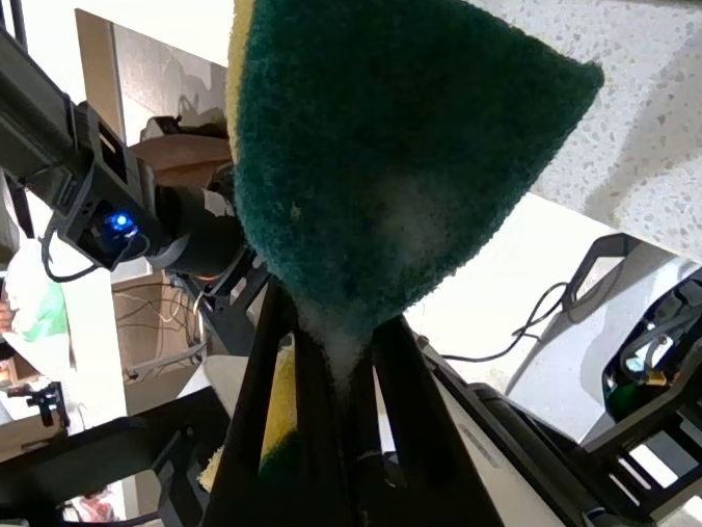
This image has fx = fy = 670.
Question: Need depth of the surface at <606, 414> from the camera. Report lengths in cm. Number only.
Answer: 112.8

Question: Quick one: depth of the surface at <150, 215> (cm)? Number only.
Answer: 56.2

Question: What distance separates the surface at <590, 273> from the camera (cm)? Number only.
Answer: 112.9

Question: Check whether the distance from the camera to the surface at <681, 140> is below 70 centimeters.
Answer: yep

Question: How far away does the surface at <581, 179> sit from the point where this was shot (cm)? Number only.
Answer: 35.0

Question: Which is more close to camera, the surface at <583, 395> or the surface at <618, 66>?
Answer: surface at <618, 66>

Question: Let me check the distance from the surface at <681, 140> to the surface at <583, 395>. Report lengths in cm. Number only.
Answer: 92.8

